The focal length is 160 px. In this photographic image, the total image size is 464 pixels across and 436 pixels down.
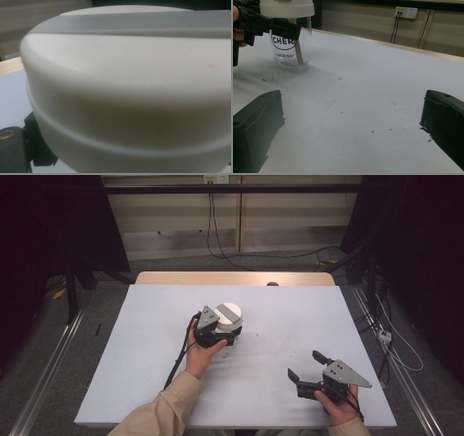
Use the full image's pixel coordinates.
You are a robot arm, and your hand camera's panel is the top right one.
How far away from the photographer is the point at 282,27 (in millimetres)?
213

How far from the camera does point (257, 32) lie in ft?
0.703

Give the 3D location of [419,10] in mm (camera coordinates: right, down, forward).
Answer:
(565, -609, 1296)

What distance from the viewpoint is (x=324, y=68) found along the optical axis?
0.307 metres

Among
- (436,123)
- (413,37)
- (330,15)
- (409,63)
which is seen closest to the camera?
(436,123)

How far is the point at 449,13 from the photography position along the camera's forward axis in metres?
1.232

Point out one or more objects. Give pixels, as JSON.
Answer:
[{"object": "clear jar", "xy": [292, 49]}]

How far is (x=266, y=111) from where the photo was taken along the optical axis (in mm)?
70

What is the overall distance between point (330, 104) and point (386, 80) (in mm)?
115

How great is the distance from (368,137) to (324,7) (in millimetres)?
1667

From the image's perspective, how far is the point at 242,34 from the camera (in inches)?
9.21

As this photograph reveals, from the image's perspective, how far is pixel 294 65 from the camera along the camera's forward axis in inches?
10.48

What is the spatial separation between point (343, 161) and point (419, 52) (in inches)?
16.30

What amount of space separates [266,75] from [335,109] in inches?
6.04

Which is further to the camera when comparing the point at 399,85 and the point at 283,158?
the point at 399,85

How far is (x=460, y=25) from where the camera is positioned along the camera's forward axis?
4.043 ft

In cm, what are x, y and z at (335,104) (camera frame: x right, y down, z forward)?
(-1.8, 2.4, 21.7)

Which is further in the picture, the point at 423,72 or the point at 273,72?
the point at 423,72
